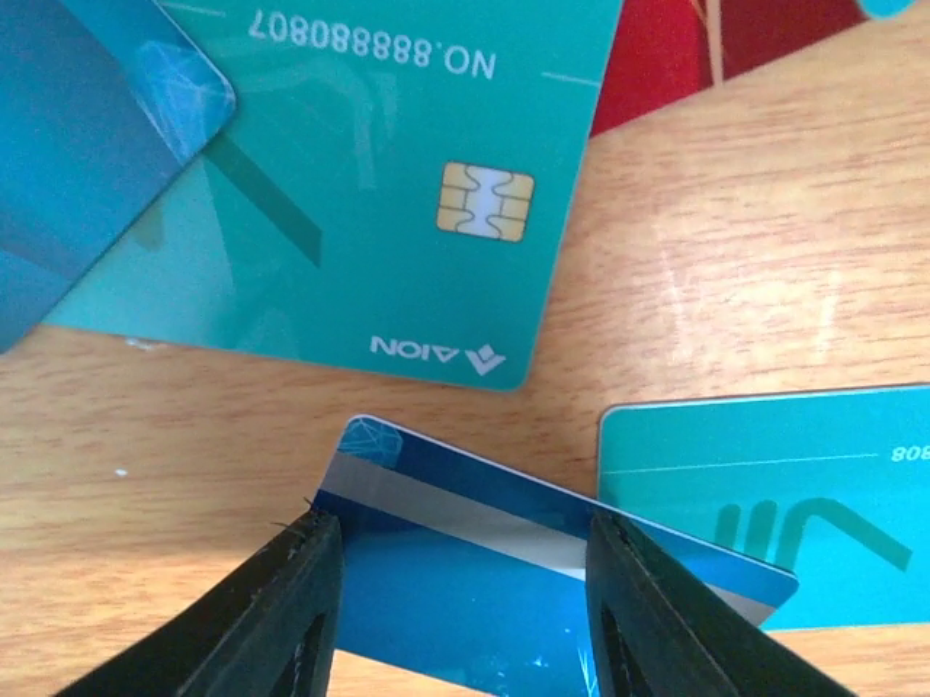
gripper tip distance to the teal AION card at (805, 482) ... 5.7 cm
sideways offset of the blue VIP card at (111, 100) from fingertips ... Left 4.1 cm
